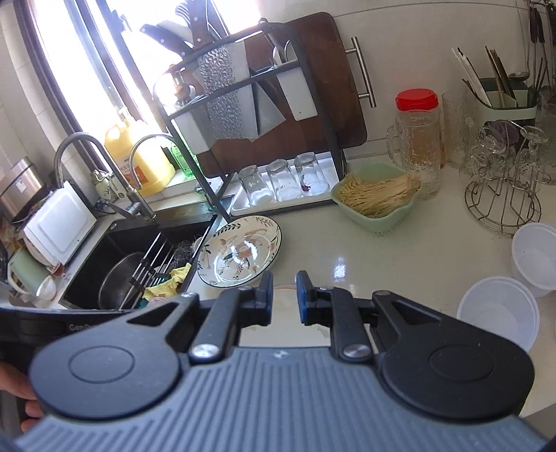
Between pixel 70,221 and pixel 474,114, the greater distance from the camera belongs to pixel 70,221.
From the camera's viewpoint, the closer of pixel 442,98 and pixel 174,194 is pixel 442,98.
Seen from the camera, pixel 221,263 lies at a depth of 506 mm.
The depth of pixel 304,21 is 404 mm.
A straight line from pixel 474,114 to pixel 442,98 would be 76 mm long.
As far as I can tell, pixel 409,250 is 374 mm from the camera.
